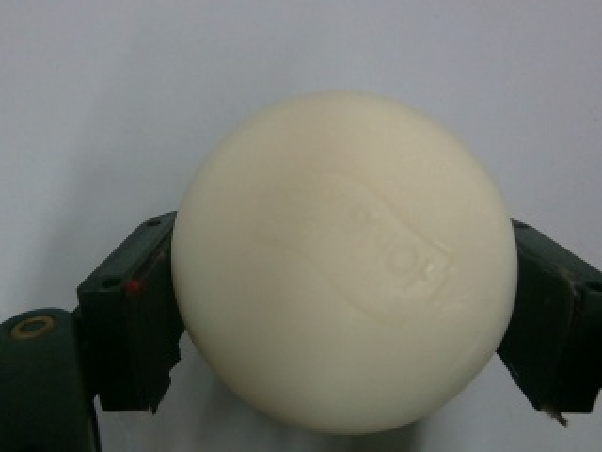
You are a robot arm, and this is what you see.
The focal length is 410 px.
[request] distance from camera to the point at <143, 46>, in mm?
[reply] About 138 millimetres from the camera.
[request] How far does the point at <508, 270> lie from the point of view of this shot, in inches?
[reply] Roughly 2.9 inches from the viewpoint.
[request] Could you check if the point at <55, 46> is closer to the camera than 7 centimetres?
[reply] no
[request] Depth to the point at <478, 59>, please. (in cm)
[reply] It's roughly 13.9 centimetres from the lens.
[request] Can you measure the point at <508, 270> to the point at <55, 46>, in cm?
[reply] I'd say 15.3 centimetres.
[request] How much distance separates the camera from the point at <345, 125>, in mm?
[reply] It's about 74 millimetres away.
